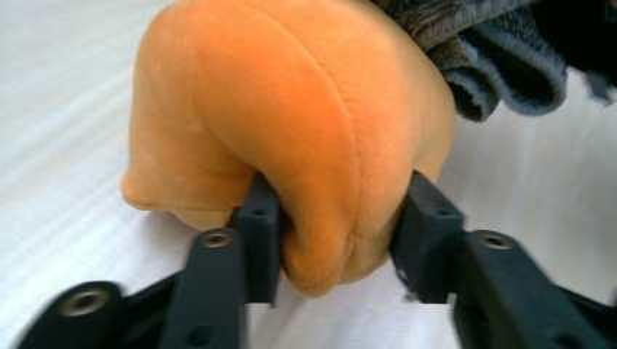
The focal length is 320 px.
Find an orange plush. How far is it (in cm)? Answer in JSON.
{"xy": [291, 109], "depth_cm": 7.2}
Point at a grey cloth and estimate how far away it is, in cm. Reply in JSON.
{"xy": [494, 58], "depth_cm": 13.3}
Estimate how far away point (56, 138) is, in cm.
16.5
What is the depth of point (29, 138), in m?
0.162
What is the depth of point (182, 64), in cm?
7.8
